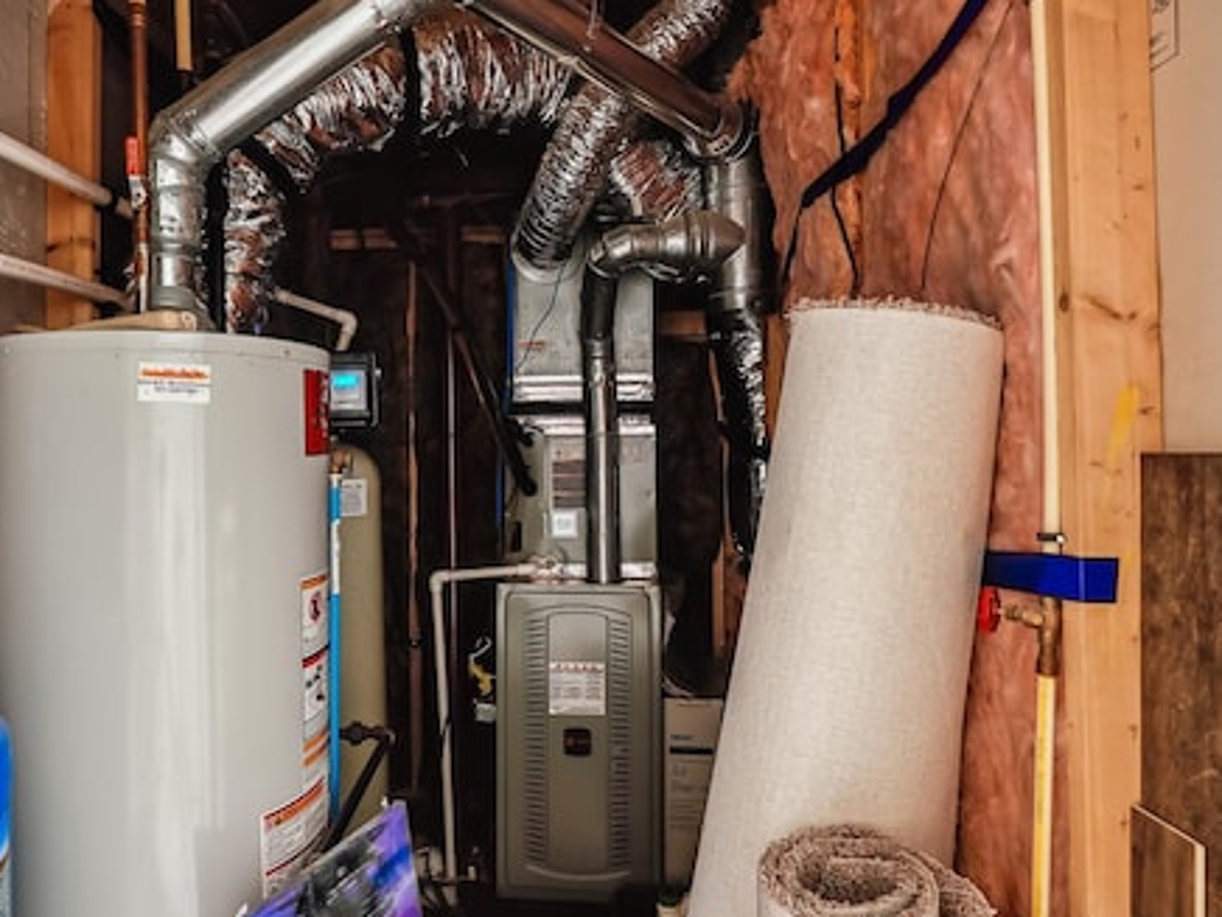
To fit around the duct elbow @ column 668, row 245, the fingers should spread 0.4 ft.
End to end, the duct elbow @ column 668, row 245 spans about 1.2 ft.
